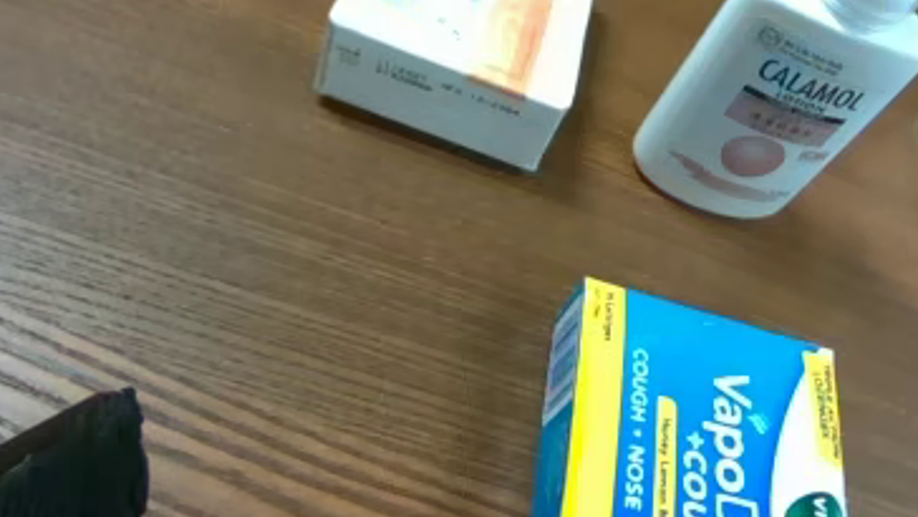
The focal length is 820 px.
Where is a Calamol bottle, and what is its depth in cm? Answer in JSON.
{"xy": [808, 54], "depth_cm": 24.0}
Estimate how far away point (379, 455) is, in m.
0.211
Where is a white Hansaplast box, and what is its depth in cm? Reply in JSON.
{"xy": [460, 8], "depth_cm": 26.8}
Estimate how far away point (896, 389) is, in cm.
28.2
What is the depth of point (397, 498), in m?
0.206
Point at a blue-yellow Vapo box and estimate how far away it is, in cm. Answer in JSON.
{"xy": [689, 447], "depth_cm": 20.8}
